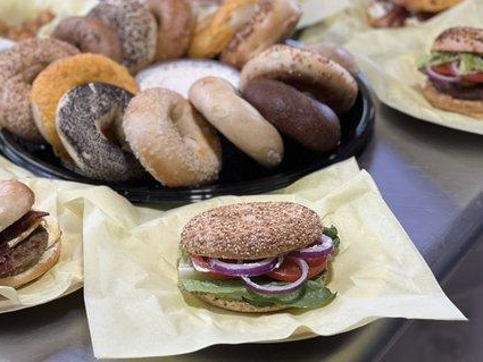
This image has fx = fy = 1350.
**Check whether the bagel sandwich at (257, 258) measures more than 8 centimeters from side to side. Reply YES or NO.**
YES

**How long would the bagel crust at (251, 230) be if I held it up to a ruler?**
11.4 centimeters.

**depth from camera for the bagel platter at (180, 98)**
Close to 129.0 centimeters.

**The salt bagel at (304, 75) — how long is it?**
around 10.7 centimeters

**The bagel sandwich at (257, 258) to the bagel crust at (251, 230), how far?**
Somewhere around 2.3 centimeters.

